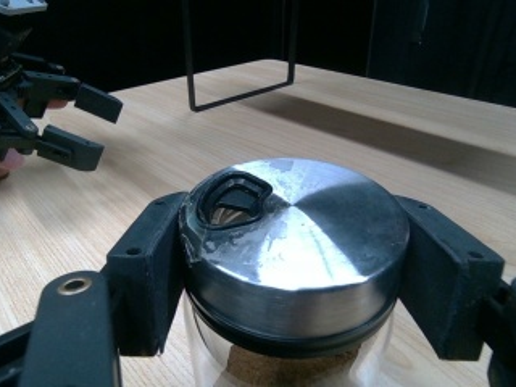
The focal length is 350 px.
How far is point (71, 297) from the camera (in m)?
0.061
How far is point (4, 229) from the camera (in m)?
0.241
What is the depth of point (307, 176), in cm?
9.5
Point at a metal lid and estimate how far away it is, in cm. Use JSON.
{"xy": [295, 226], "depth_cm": 7.9}
